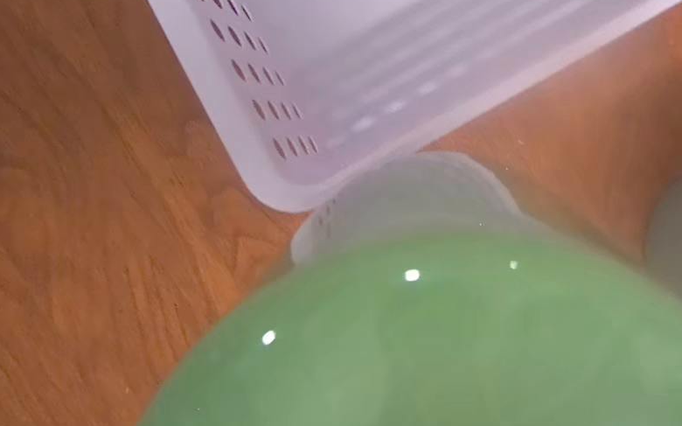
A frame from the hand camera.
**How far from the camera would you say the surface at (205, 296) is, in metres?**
Approx. 0.303 meters.

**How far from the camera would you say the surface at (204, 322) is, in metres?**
Approx. 0.305 meters.

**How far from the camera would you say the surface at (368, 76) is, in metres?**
Approx. 0.275 meters.

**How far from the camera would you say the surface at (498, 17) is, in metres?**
Approx. 0.260 meters.

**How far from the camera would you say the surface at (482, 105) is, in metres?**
Approx. 0.189 meters.

